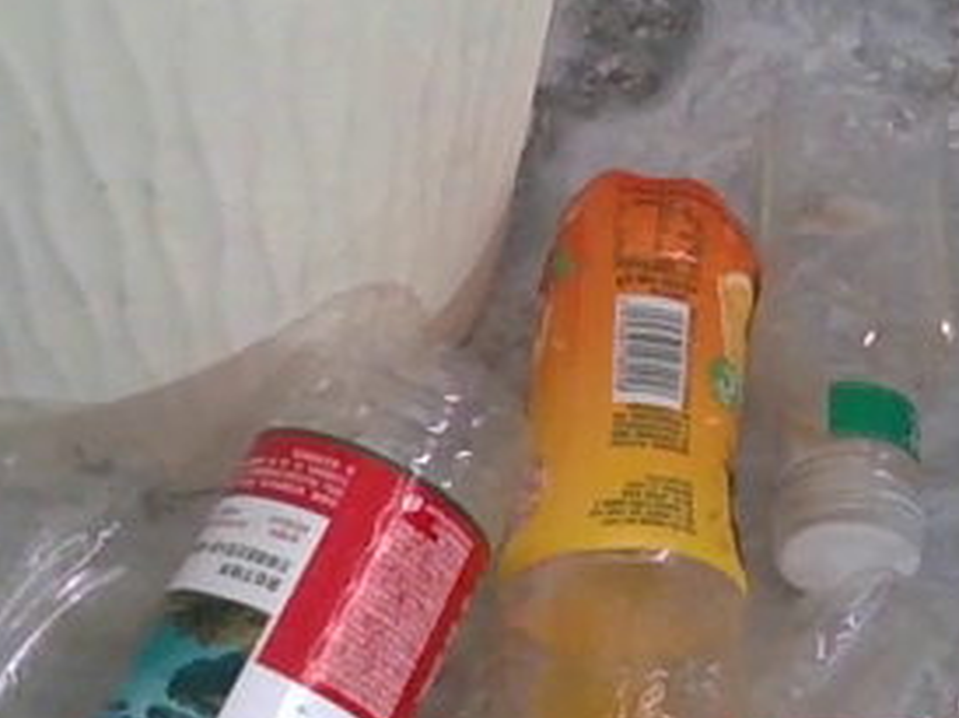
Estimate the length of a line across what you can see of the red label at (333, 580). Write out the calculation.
Physical size ≈ 5.1 cm
Edges: (285, 673), (394, 466)
Apparent size = √((394 − 285)² + (673 − 466)²) = 234 px
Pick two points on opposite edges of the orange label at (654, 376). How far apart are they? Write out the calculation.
Physical size ≈ 5.6 cm
Edges: (535, 371), (745, 381)
Apparent size = √((745 − 535)² + (381 − 371)²) = 210 px
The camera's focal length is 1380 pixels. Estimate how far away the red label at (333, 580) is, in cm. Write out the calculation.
Depth = focal length × physical size ÷ apparent size = 1380 × 5.1 ÷ 234 = 30.1 cm
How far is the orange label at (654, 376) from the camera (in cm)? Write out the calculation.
Depth = focal length × physical size ÷ apparent size = 1380 × 5.6 ÷ 210 = 36.8 cm
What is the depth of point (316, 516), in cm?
29.9
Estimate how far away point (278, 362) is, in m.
0.34
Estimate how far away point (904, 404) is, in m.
0.38
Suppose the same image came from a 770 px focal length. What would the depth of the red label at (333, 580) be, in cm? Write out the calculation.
Depth = focal length × physical size ÷ apparent size = 770 × 5.1 ÷ 234 = 16.8 cm
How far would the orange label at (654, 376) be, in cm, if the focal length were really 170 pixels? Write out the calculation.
Depth = focal length × physical size ÷ apparent size = 170 × 5.6 ÷ 210 = 4.5 cm
